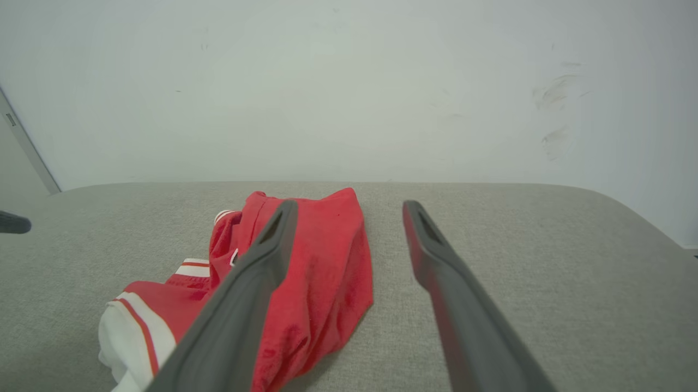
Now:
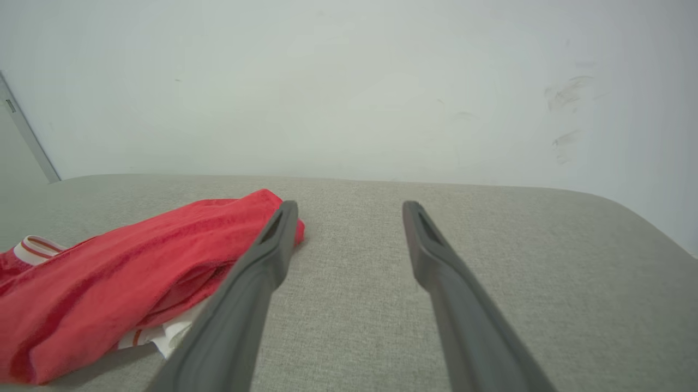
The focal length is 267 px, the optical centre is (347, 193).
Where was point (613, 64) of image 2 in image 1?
[597, 62]
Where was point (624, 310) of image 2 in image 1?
[609, 295]
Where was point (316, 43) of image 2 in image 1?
[309, 51]
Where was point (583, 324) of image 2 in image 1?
[569, 309]
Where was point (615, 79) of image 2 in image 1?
[600, 77]
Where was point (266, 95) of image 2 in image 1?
[263, 102]
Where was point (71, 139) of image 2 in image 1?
[71, 151]
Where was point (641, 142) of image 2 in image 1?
[628, 136]
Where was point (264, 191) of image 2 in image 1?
[259, 194]
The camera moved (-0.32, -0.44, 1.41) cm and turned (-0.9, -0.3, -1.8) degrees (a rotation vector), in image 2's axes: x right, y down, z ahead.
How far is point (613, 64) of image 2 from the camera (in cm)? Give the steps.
Same point in image 1: (597, 62)
Lens distortion: too large to triangulate
Depth by eye ≈ 46.6 cm
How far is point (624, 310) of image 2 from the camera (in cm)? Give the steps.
Same point in image 1: (609, 295)
Lens distortion: too large to triangulate
Depth by eye ≈ 21.3 cm
